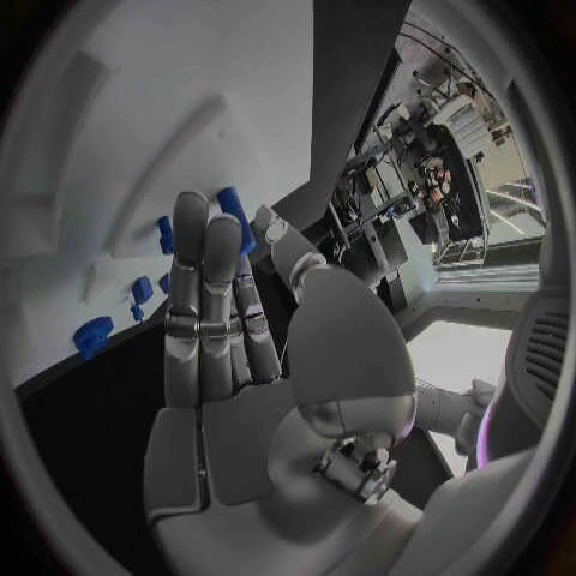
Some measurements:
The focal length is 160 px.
Question: Which is farther out, the surface at (403, 259) or the surface at (417, 222)?
Answer: surface at (417, 222)

Question: Which is farther out, the surface at (423, 294) or the surface at (142, 287)?
Answer: surface at (423, 294)

Question: Which is farther out, the surface at (423, 317) or the surface at (139, 270)?
Answer: surface at (423, 317)

